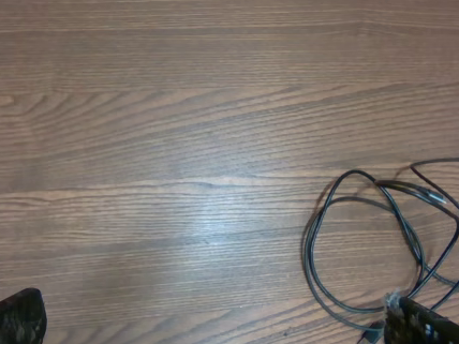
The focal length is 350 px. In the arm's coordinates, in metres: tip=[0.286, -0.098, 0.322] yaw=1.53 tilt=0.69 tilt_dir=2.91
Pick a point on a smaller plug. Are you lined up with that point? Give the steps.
Smaller plug: at (371, 337)
Going straight down, the gripper lands at: (176, 274)
Error right in the picture: about 0.244 m
Error up in the picture: about -0.075 m
Picture right, in the arm's axes = (cos(yaw), sin(yaw)) = (cos(1.53), sin(1.53)) = (0.041, 0.999)
Picture up, in the arm's axes = (-sin(yaw), cos(yaw)) = (-0.999, 0.041)
Move = error right * picture right + error up * picture up = 0.244 * (0.041, 0.999) + (-0.075) * (-0.999, 0.041) = (0.085, 0.241) m
Target = tip + move = (0.286, -0.098) + (0.085, 0.241) = (0.371, 0.143) m
Distance to move = sqrt(0.085^2 + 0.241^2) = 0.256 m
Lined up (within 0.02 m)? 0.256 >= 0.02, so no
